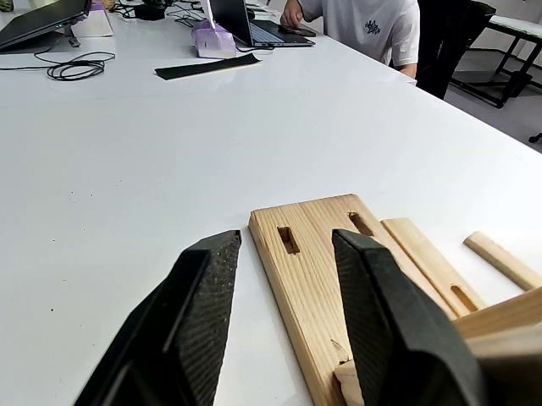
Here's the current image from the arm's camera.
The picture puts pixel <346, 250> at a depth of 3.2 in.
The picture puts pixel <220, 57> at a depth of 26.0 in.
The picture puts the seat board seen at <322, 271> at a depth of 9.0 in.
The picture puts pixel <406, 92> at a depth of 26.2 in.
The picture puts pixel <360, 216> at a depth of 11.3 in.
